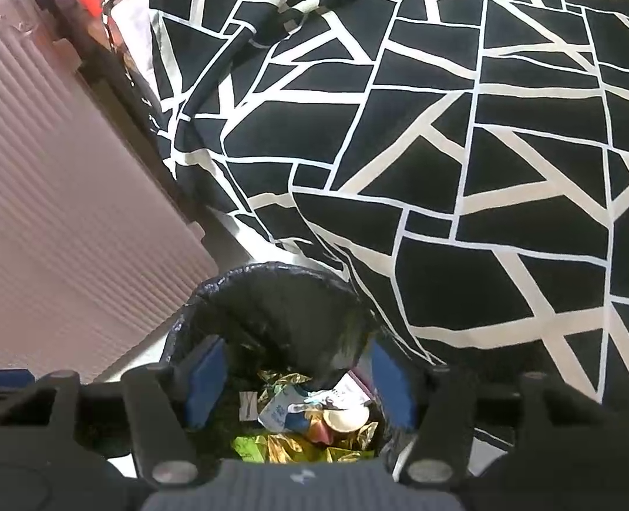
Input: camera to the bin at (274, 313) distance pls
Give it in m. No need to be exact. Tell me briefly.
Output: Maybe 0.56 m.
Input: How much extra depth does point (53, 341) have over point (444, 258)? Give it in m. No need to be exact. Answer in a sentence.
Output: Point (53, 341) is farther by 0.52 m.
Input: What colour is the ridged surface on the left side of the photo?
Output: The ridged surface on the left is pale pink.
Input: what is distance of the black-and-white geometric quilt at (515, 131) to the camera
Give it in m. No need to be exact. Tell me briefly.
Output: About 0.22 m from the camera.
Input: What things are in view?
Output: In view are a patterned fabric cover, a bin with a black liner, crumpled wrappers and other rubbish, a ridged panel and the gripper's jaws.
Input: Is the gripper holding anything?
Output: The gripper doesn't appear to be holding anything; its jaws are open in front of the bin.
